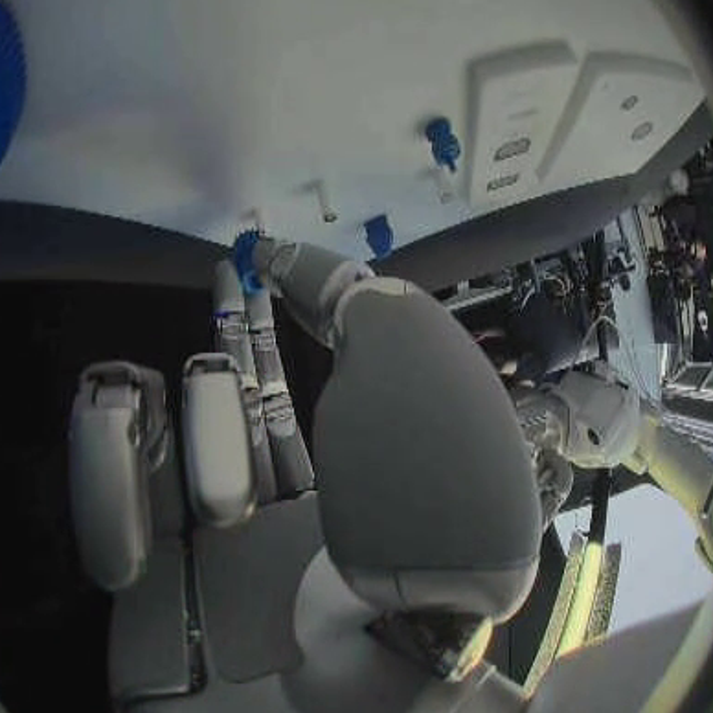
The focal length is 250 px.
How far do you reckon the spot at pixel <515, 175> is from the spot at pixel <247, 90>?
1: 96 millimetres 2: 175 millimetres
2: 175 millimetres
How far do you reckon the spot at pixel <390, 265> is from the spot at pixel <405, 118>?
1: 107 millimetres 2: 218 millimetres 3: 444 millimetres
2: 218 millimetres
How far do you reckon the spot at pixel <460, 114> is from the spot at pixel <478, 113>? Report lengths in mm.
11 millimetres
does the spot at pixel <390, 265> sit further than 600 millimetres away from the lens
1: Yes 2: No
2: No
Which one is less deep in the scene, the spot at pixel <478, 113> or the spot at pixel <508, 164>?
1: the spot at pixel <478, 113> 2: the spot at pixel <508, 164>
1: the spot at pixel <478, 113>
Which of the spot at pixel <460, 114> or the spot at pixel <247, 90> is the shorter distance from the camera?
1: the spot at pixel <460, 114> 2: the spot at pixel <247, 90>
2: the spot at pixel <247, 90>
